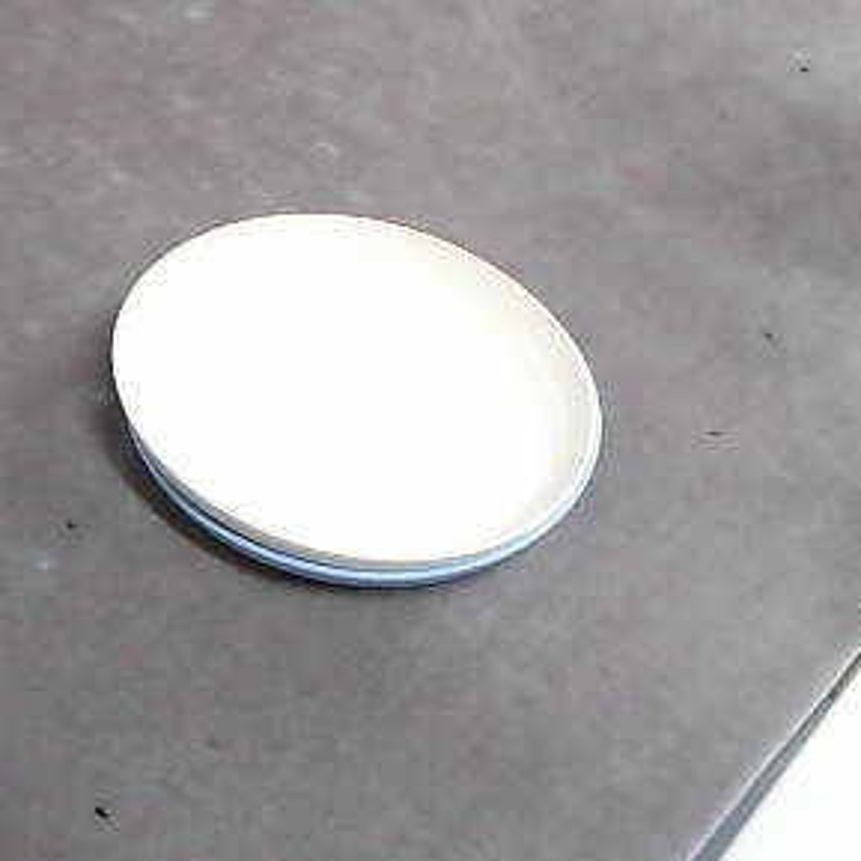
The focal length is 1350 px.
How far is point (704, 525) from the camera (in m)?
0.581
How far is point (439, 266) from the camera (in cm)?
62.5
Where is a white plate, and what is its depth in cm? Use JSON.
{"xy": [356, 394], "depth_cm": 57.7}
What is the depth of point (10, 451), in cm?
54.2
